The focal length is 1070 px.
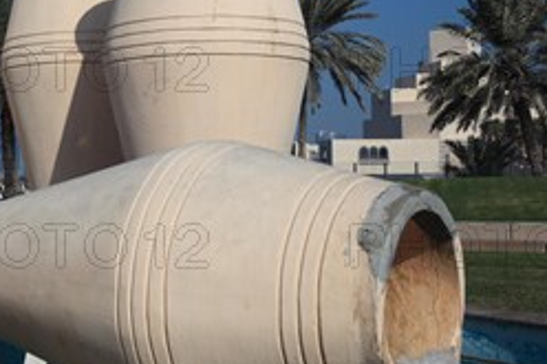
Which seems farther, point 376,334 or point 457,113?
point 457,113

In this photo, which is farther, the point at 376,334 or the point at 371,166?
the point at 371,166

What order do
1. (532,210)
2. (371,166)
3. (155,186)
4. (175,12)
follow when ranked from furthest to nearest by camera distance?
(371,166) > (532,210) > (175,12) > (155,186)

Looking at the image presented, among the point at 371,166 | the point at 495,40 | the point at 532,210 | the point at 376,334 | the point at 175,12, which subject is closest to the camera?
the point at 376,334

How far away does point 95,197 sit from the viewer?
6.70 metres

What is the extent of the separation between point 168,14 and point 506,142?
119ft

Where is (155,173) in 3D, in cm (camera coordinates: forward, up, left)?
(650, 5, 71)

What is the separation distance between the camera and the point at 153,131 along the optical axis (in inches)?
330

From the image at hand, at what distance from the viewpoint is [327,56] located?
103 ft

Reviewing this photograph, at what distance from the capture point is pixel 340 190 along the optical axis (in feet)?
19.3

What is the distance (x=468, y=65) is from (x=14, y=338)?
2894 cm

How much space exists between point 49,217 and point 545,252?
17.9 meters

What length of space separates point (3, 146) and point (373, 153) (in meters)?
38.9

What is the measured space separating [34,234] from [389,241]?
8.81 feet

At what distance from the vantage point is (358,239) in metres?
5.51

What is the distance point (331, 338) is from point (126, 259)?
1332 millimetres

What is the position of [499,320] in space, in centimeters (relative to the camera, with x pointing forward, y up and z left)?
(1343, -165, -266)

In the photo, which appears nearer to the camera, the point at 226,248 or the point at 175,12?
the point at 226,248

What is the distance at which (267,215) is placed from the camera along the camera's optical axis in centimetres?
592

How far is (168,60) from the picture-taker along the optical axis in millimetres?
8137

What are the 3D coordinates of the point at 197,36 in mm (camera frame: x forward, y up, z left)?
(8065, 1098, 571)

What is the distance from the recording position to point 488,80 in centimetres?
3451
